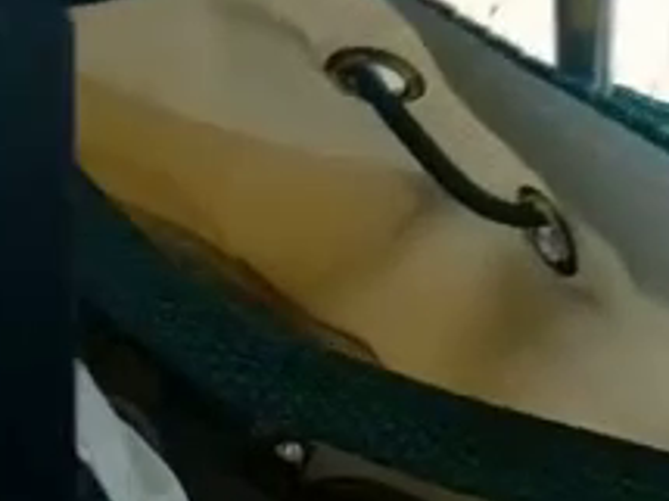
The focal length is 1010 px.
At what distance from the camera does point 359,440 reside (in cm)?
10.6

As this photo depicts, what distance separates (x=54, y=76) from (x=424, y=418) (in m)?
0.06

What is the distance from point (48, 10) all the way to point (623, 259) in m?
0.07

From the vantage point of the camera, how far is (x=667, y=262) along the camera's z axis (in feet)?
0.34

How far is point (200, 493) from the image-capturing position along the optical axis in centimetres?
9.1

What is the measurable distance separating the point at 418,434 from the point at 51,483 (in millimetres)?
46

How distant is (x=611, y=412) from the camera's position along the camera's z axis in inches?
4.41

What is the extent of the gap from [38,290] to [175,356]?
4.1 centimetres

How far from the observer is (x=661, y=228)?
0.10m

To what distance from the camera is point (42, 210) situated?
0.204 ft

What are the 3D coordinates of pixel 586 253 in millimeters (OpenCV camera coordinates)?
(23, 1, 107)

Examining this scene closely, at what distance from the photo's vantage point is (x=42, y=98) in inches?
2.33

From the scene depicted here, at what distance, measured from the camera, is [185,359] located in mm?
104

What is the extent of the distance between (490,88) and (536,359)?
0.03 meters

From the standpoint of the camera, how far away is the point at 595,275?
107 mm

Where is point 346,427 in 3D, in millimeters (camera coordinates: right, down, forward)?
(1, 18, 106)

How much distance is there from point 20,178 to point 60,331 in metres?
0.01

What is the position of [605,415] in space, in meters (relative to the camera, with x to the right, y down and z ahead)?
(0.027, 0.017, 0.112)
